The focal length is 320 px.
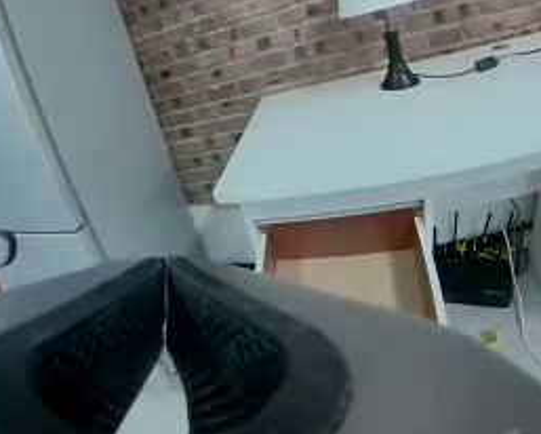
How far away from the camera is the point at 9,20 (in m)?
0.410

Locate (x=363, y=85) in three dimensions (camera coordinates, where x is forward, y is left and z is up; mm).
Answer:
(853, -272, 346)

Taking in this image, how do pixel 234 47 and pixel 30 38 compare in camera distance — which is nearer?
pixel 30 38

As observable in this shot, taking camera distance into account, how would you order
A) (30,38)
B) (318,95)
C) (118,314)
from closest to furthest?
(118,314)
(30,38)
(318,95)

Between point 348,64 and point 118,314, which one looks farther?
point 348,64

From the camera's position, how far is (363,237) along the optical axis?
25.78 inches

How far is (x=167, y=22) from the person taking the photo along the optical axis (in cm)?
88.4

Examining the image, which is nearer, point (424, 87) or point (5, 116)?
point (5, 116)

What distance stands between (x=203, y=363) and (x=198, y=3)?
105.0 cm

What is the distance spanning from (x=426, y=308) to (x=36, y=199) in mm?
799

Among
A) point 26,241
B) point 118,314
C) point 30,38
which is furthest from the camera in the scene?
point 26,241

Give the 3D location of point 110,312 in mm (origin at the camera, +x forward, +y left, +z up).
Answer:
(77, 38, -26)

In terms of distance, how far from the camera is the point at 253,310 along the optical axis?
7.9cm

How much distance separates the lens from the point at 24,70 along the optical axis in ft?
1.544

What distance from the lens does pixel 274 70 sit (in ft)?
3.163

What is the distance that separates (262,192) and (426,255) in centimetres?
29.1

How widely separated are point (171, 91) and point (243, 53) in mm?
303

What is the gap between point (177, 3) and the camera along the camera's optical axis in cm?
84.3

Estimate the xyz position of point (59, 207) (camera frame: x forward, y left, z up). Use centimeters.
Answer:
(61.6, 45.4, -0.5)

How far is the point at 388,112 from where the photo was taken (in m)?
0.662

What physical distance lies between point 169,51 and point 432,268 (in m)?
0.967

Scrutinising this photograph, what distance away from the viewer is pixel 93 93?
704mm

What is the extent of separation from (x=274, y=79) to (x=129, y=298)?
100.9 cm
